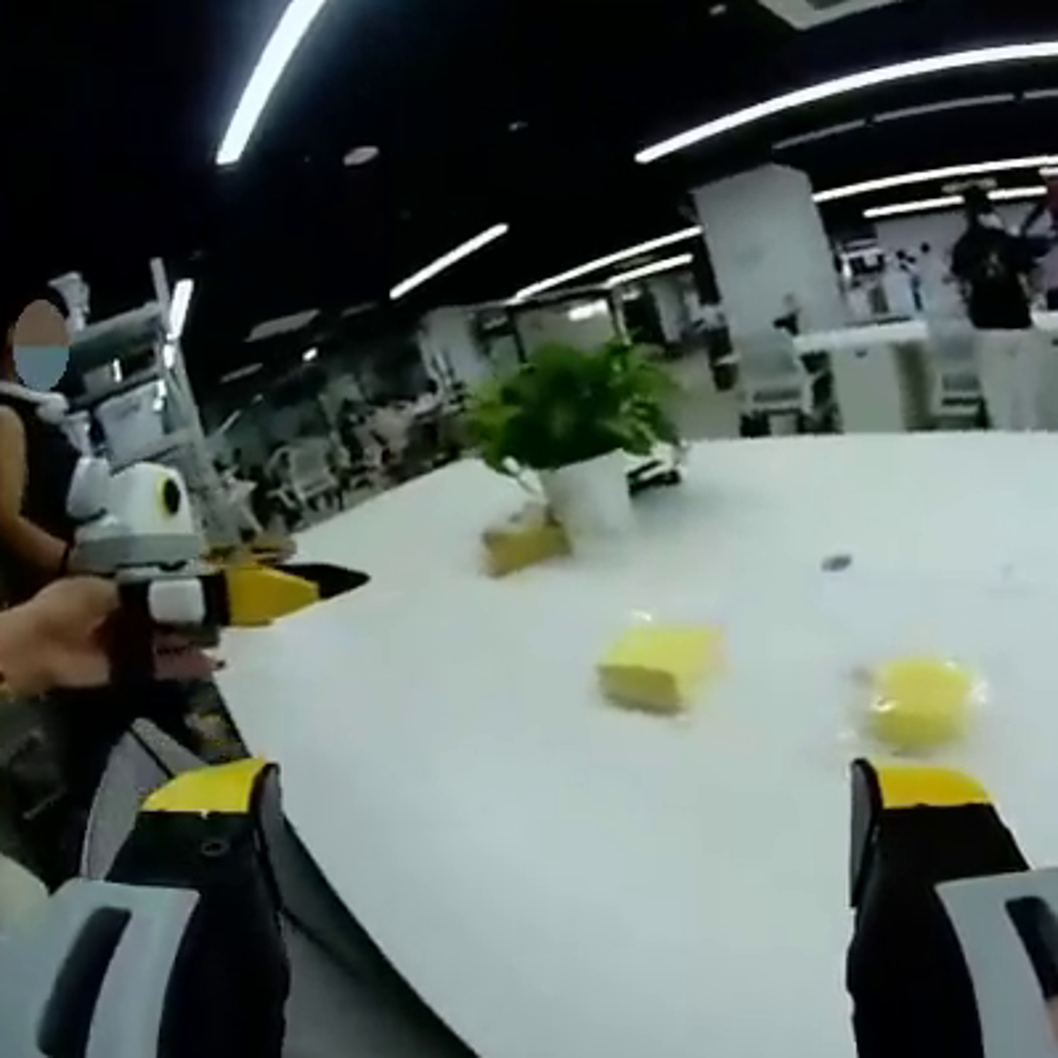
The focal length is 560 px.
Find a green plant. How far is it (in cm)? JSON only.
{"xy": [574, 407], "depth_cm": 84.5}
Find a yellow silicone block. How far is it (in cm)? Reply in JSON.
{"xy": [921, 693], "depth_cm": 32.1}
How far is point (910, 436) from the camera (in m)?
0.965
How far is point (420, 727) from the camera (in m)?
0.532
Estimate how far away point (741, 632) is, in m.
0.543
